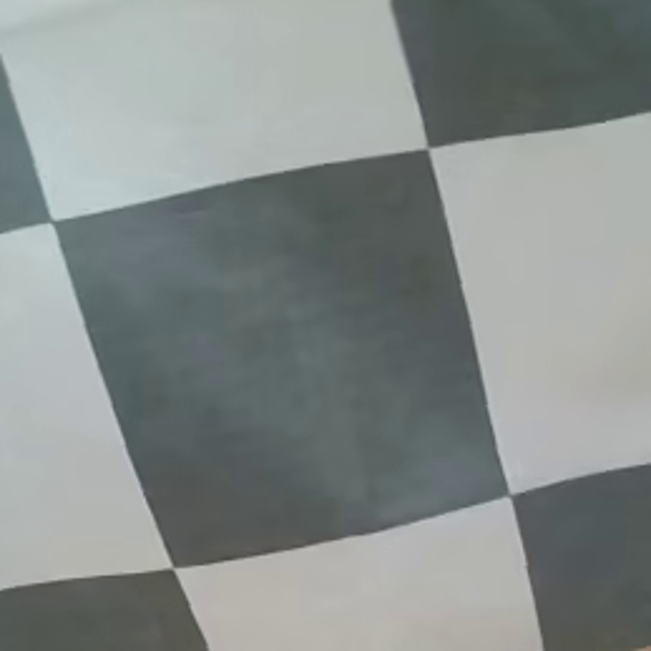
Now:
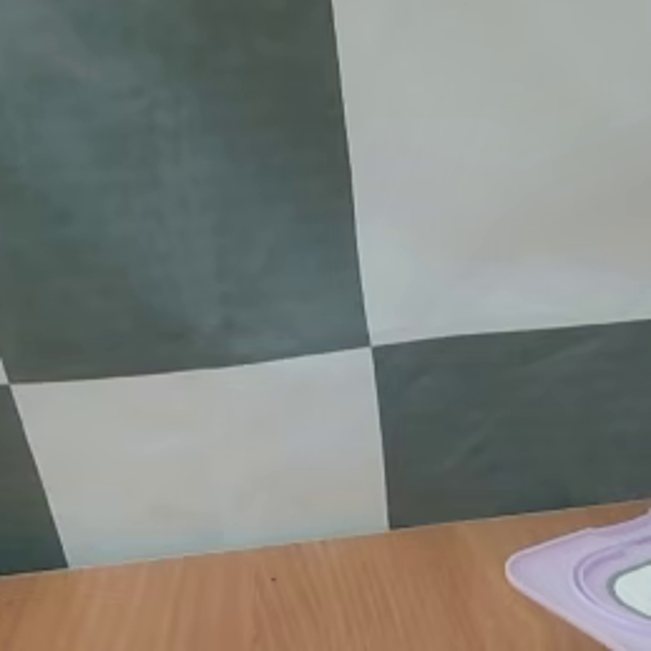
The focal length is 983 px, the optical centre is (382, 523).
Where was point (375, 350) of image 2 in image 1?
[515, 498]
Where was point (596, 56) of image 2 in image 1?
out of view
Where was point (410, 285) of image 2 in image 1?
[543, 430]
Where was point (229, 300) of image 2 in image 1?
[370, 469]
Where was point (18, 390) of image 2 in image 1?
[183, 573]
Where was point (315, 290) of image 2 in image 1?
[451, 449]
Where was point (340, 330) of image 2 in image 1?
[479, 484]
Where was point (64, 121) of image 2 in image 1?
[203, 331]
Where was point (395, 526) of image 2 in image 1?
out of view
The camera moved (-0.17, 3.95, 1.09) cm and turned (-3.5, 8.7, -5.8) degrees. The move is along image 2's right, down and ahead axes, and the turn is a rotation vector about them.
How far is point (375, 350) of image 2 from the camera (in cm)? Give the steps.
In image 1: (515, 498)
Lens distortion: small
With the camera's turn undone = (515, 498) rotated by (3.5, -8.7, 5.8) degrees = (370, 444)
Disparity in y = 444 - 350 = 94 px
Pixels from centre = 444 - 523 = -79 px
Depth = (focal length * move down - pixels from centre * move ahead) / disparity = (983 * 3.95 - (-79) * 1.09) / 94 = (3882.85 - (-86.11)) / 94 = 3968.96 / 94 = 42.2 cm
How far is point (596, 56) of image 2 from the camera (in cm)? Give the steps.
In image 1: out of view, so can't triangulate
Estimated depth ~ 35.2 cm
